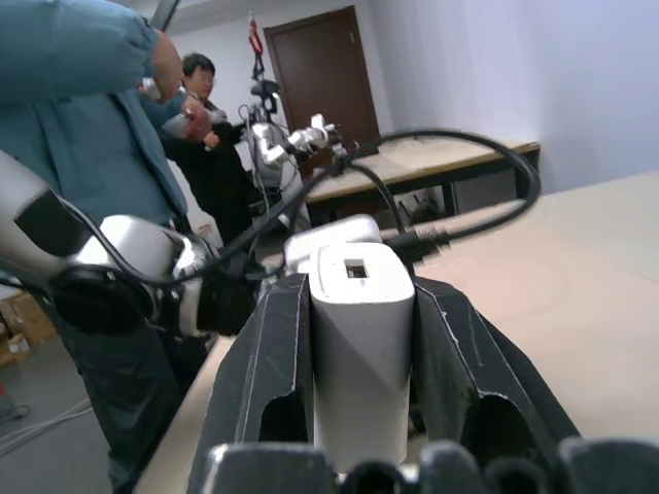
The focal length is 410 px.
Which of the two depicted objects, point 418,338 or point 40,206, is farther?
point 40,206

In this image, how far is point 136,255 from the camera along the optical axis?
278 mm

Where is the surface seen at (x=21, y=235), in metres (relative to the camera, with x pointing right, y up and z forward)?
(-0.193, 0.008, 0.263)

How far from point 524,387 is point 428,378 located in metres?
0.018

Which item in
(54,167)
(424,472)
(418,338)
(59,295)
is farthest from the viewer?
(54,167)

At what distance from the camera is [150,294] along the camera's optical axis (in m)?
0.274

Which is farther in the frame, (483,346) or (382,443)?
(382,443)

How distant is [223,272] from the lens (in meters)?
0.289

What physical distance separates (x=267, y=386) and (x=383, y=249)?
54 millimetres

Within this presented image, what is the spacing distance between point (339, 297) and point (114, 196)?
829mm

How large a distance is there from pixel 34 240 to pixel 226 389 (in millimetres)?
270

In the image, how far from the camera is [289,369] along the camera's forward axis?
62 mm

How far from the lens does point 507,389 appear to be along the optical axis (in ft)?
0.200

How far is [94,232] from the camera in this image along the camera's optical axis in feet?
0.913

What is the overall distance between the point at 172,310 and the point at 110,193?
1.996ft

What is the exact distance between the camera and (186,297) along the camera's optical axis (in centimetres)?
28.0

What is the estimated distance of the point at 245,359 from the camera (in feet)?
0.213

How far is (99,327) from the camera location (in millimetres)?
279

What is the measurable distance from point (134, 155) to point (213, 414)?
0.906 metres

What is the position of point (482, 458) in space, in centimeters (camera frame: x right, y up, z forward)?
(2.5, -3.3, 6.4)

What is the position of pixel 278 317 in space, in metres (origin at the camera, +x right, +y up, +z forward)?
(-0.008, -0.013, 0.074)

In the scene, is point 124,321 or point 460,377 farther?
point 124,321

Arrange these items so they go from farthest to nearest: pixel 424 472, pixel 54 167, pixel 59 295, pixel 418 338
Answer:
pixel 54 167 → pixel 59 295 → pixel 418 338 → pixel 424 472
